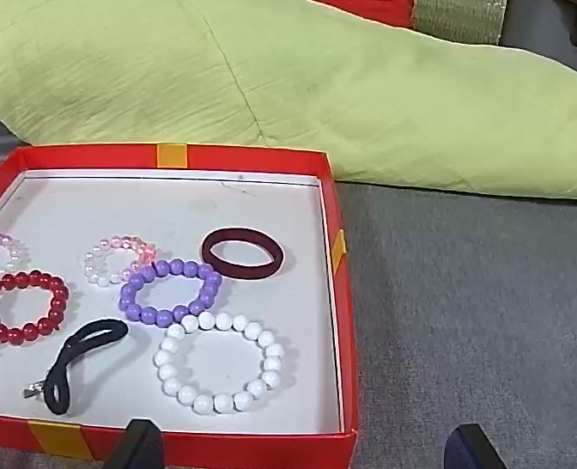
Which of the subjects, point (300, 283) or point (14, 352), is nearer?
point (14, 352)

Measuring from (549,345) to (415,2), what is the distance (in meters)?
0.793

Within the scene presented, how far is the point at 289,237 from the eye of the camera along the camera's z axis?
0.363 m

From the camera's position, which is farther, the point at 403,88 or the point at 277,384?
the point at 403,88

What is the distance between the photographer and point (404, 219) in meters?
0.408

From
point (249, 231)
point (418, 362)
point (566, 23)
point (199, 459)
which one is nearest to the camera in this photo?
point (199, 459)

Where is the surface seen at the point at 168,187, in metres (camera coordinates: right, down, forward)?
(-0.095, -0.038, 0.412)

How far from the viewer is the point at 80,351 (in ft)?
0.852

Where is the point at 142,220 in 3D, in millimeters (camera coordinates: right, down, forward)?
(-105, -11, 372)

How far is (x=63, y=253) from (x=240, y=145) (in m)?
0.183

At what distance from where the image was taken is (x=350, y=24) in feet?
1.520

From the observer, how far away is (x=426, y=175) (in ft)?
1.435

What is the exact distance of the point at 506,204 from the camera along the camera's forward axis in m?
0.447

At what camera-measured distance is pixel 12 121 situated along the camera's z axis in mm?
434

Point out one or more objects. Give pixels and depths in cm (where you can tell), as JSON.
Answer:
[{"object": "dark maroon bangle", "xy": [242, 252]}, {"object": "white floor", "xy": [98, 205], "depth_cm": 38.7}, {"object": "white beaded bracelet", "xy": [221, 362]}, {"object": "purple beaded bracelet", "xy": [169, 292]}, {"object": "red beaded bracelet", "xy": [19, 307]}, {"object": "metal charm", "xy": [35, 390], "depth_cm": 24.0}]

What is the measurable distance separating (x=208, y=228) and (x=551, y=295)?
250 mm

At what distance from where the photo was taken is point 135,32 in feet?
1.366

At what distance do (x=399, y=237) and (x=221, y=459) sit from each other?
228mm
